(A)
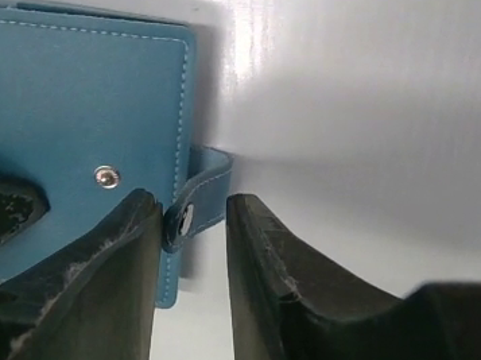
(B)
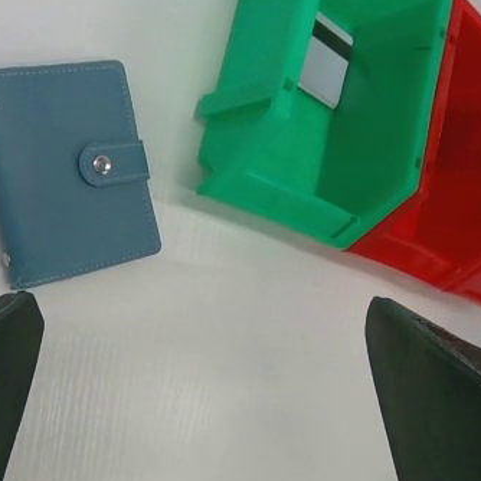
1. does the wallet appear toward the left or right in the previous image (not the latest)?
left
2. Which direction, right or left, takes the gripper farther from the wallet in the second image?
right
